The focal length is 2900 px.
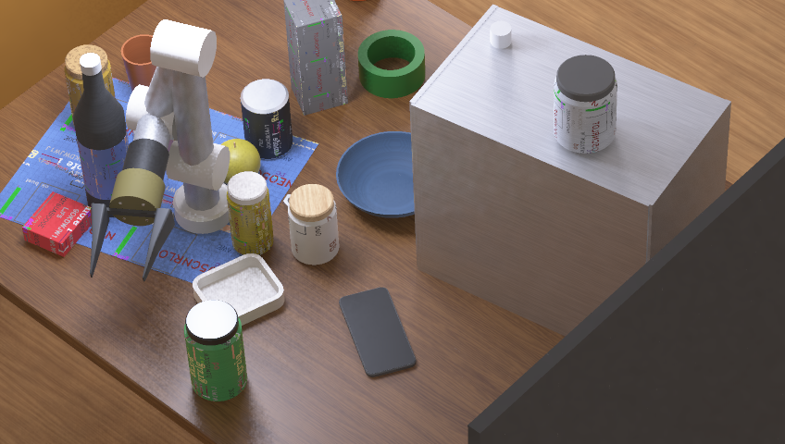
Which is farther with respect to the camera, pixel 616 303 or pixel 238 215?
pixel 238 215

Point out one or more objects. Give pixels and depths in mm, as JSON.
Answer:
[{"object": "bottle", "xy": [99, 133], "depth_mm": 4286}, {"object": "box", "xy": [316, 54], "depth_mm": 4465}]

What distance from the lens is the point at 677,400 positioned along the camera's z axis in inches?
156.06

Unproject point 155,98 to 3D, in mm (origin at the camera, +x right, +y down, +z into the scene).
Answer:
(-345, -180, 4231)

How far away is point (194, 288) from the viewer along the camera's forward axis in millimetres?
4293

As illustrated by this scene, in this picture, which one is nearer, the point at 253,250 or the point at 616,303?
the point at 616,303

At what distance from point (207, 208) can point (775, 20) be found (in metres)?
1.598

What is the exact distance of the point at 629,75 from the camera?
409.2 centimetres

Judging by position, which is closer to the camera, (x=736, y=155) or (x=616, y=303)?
(x=616, y=303)

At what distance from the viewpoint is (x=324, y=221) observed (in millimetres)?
4278

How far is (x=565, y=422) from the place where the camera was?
3713mm

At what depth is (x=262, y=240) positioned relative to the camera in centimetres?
433.5

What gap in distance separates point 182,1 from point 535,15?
105.8cm

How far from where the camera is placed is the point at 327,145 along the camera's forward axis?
4509 millimetres

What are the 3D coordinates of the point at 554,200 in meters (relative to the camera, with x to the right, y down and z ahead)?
(0.226, -0.030, 4.032)

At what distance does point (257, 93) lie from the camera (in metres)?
4.434

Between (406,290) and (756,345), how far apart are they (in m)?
0.543

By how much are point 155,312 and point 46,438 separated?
28.94 inches
